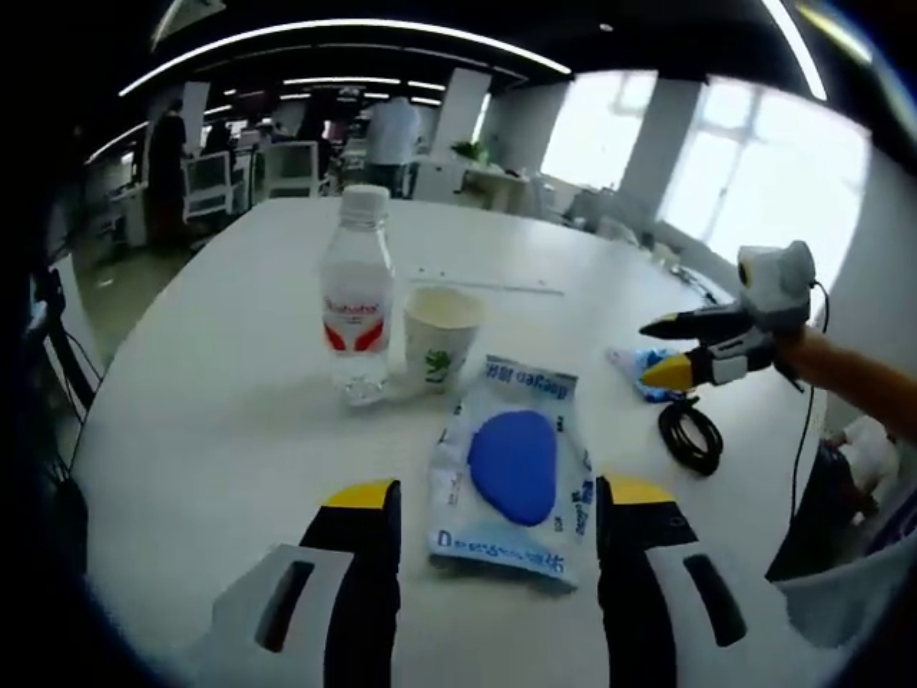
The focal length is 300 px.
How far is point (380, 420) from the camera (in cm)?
24.4
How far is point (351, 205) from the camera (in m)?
0.15
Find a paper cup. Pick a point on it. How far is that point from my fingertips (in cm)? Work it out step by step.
Where the fingertips would meet: at (482, 470), depth ≈ 12.4 cm
Paper cup: at (444, 316), depth ≈ 27.7 cm
Forward = object depth - fingertip depth = 27.7 - 12.4 = 15.3 cm
Right of the fingertips ≈ -3.7 cm
Down from the fingertips ≈ -8.5 cm
Total distance = sqrt(forward^2 + right^2 + down^2) = sqrt(15.3^2 + (-3.7)^2 + (-8.5)^2) = 17.9 cm
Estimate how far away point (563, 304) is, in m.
0.52
